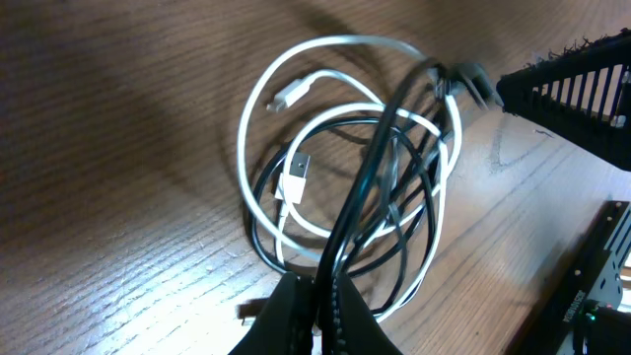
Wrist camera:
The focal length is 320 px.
What's the range from the camera to point <572, 260>? Report lengths in cm.
Answer: 37.1 centimeters
What is the Euclidean distance between the tabletop at pixel <108, 138> and point <431, 319>? Report lengths in cm.
Answer: 23.5 centimeters
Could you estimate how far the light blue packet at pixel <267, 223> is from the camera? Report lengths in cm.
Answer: I can't see the light blue packet here.
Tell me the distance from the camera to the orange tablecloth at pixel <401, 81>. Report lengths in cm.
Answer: This photo doesn't show any orange tablecloth.
How far is point <502, 316> from where the picture was taken? Report lengths in cm.
Answer: 29.1 centimeters
